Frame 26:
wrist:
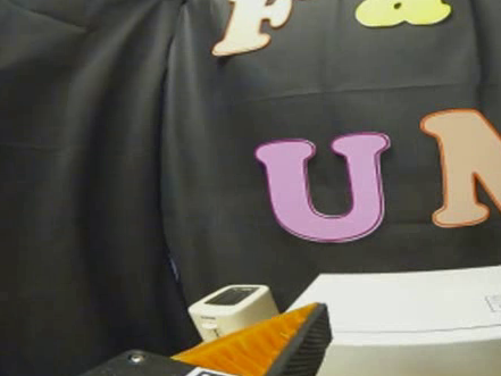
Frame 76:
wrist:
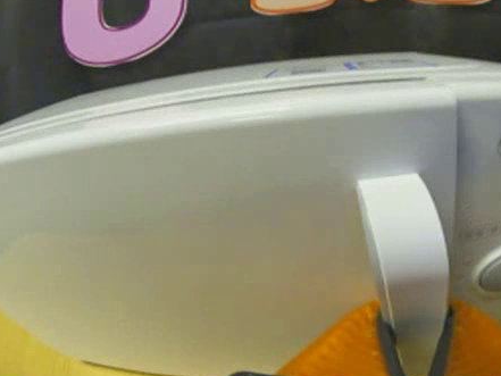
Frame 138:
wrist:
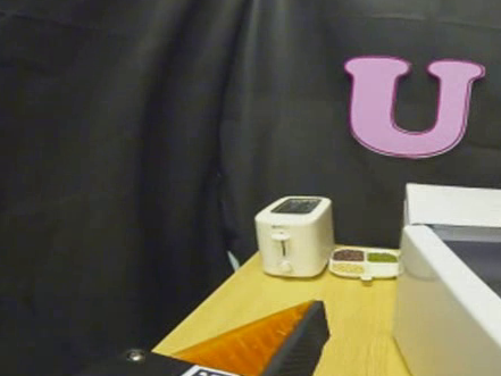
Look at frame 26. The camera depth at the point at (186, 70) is 86.3 cm.
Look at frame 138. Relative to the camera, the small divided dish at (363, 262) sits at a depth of 74.5 cm.
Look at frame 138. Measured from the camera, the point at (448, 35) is 62.0 cm away.
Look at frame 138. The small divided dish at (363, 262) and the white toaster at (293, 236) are 19.7 cm apart.
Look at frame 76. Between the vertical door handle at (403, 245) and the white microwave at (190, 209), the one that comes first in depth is the vertical door handle.
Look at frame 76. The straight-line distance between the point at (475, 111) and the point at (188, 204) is 10.9 cm.
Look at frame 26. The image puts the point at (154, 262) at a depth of 91.5 cm.
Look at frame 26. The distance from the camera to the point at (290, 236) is 76.4 cm.
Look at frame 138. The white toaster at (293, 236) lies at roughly 66.6 cm from the camera.
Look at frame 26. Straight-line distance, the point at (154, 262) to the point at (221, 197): 28.7 cm.
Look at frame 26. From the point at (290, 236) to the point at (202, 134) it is 32.9 cm.
